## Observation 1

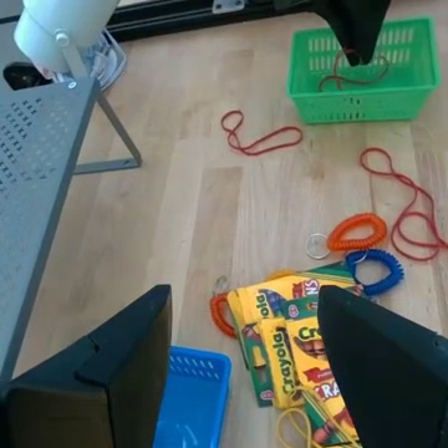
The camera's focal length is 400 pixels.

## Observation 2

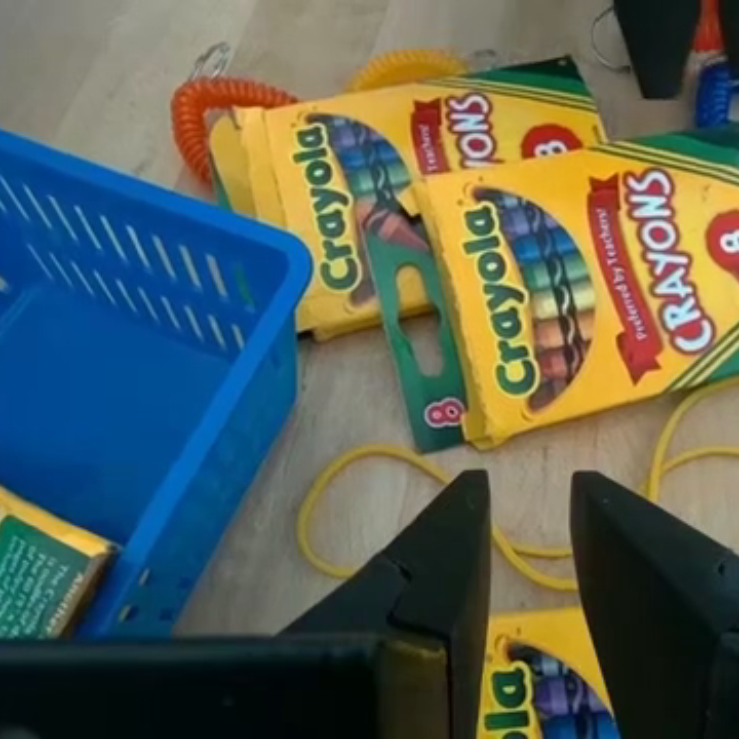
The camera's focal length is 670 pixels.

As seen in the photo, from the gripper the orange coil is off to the left.
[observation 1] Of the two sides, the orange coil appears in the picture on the right.
